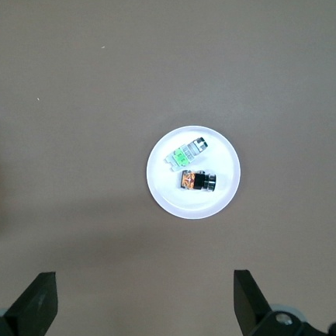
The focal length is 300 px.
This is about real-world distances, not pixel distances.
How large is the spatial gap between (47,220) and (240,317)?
56.2 cm

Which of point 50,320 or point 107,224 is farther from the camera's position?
point 107,224

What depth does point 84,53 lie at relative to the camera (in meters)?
0.595

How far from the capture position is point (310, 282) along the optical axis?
62.4 centimetres

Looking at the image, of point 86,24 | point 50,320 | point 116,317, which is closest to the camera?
point 50,320

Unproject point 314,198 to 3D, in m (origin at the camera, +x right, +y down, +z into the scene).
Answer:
(0.297, 0.062, 0.612)

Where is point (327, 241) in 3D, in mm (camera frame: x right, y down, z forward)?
(329, 152, 618)

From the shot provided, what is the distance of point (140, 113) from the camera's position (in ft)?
1.979

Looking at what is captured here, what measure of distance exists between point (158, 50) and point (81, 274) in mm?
485

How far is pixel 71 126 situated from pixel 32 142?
8.5 centimetres

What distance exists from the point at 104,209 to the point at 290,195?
1.246 feet

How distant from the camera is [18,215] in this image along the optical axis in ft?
2.027

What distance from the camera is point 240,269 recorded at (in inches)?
24.50

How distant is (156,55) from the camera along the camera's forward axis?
595 mm

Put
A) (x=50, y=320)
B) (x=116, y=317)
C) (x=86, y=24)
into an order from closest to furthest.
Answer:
(x=50, y=320), (x=86, y=24), (x=116, y=317)

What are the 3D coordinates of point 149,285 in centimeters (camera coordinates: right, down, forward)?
(-3.9, 24.7, 62.6)

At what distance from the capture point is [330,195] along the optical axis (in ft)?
2.007

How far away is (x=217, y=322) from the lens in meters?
0.630

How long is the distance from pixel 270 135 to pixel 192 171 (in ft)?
0.566

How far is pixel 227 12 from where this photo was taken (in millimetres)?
588

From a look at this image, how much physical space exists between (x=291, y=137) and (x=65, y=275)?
54.5 cm

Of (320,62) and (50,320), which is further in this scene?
(320,62)
